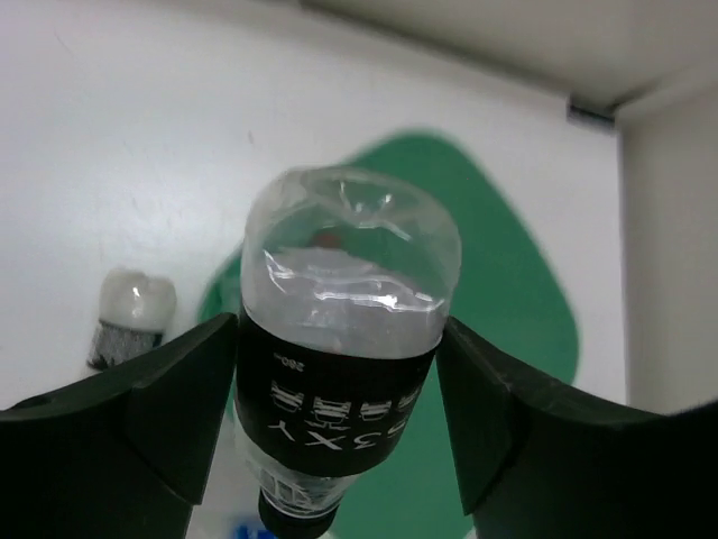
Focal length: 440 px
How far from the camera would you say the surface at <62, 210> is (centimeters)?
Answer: 41.2 centimeters
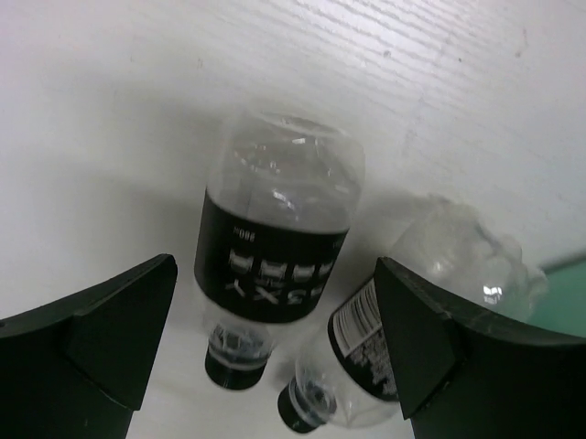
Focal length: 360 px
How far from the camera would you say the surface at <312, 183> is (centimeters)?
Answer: 12.8 centimeters
